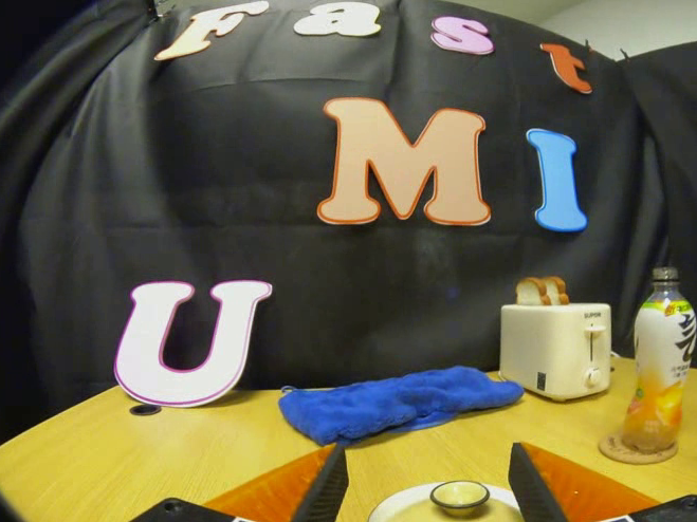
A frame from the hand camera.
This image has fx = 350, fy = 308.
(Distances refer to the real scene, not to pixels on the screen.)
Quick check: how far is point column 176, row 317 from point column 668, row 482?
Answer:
Around 74.8 cm.
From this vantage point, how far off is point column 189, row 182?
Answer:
Around 61.8 cm.
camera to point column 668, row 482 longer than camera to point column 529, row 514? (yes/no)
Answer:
Yes.
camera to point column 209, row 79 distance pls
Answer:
Around 64.7 cm.
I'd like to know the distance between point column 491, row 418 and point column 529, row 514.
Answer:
Around 31.9 cm.
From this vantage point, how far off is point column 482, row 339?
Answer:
Around 64.3 cm.
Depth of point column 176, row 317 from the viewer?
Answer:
Around 58.6 cm.
